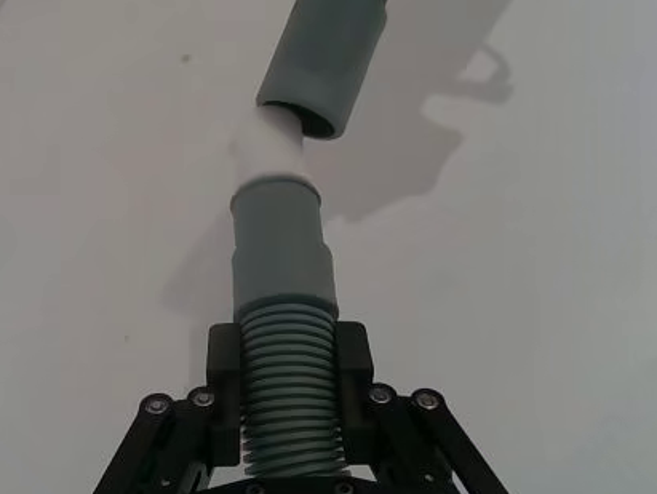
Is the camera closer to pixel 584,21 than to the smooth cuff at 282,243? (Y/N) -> N
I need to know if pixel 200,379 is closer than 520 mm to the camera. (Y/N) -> Y
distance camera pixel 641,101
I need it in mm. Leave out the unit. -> 282
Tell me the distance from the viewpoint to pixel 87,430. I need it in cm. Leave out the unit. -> 25.3
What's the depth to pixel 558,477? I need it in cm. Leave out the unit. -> 21.5
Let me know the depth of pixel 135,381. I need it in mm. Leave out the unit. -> 261
